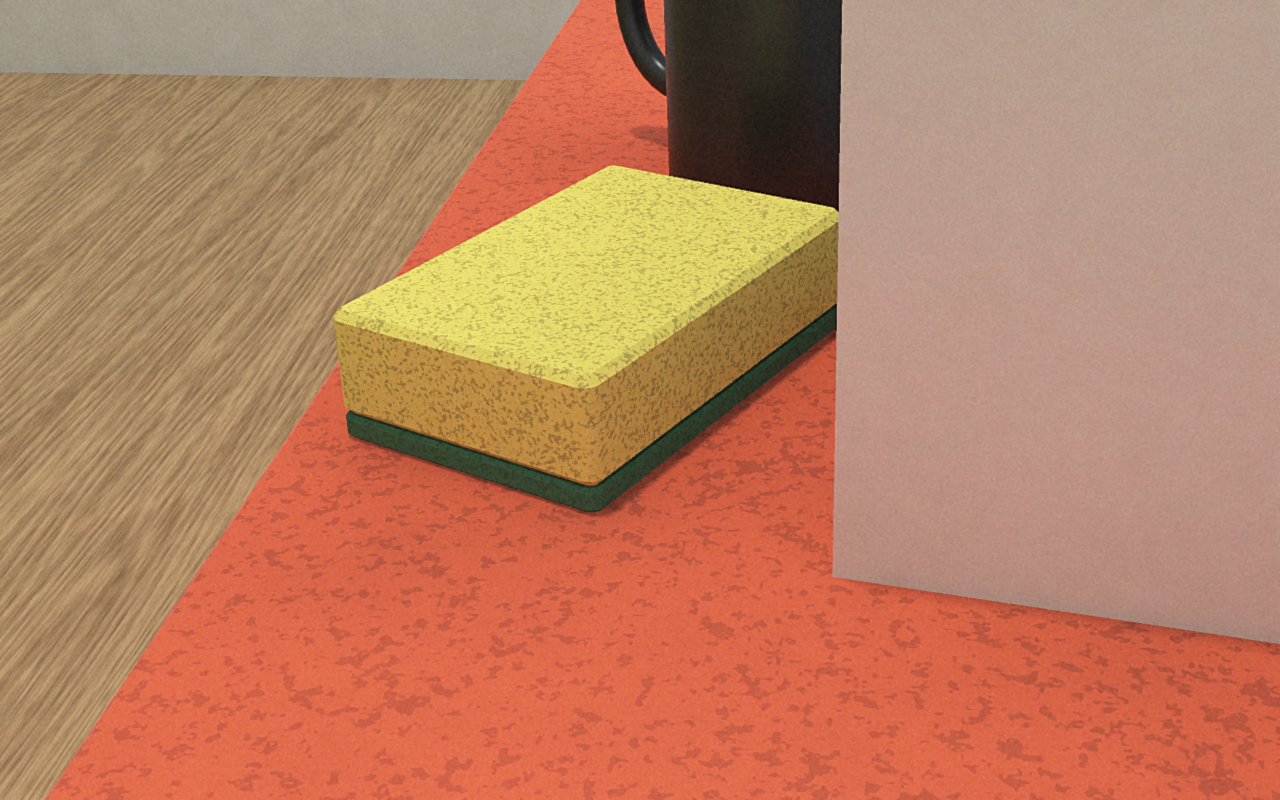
Q1. Is the spot at (961, 34) or is the spot at (193, 387) the farther one from the camera?
A1. the spot at (193, 387)

Q2. The sponge at (589, 332) vs the spot at (1249, 375): is the first one nearer the camera?
A2. nope

Q3. Quick one: depth of the spot at (861, 389), in cm? Round it.
A3. It's about 32 cm away.

Q4. Estimate the distance between the camera and the spot at (964, 583). (in cm) Round it.
A4. It's about 33 cm away.

Q5. The spot at (255, 243) or the spot at (829, 7): which one is nearer the camera?
A5. Should be the spot at (829, 7).

Q6. How far are the sponge at (589, 332) and the spot at (961, 34) from each other, in cm? Round it.
A6. Around 12 cm.

Q7. Roughly how far is the spot at (1249, 375) from the spot at (255, 243) in the actual scene, in cm? Round it.
A7. Roughly 222 cm in a straight line.

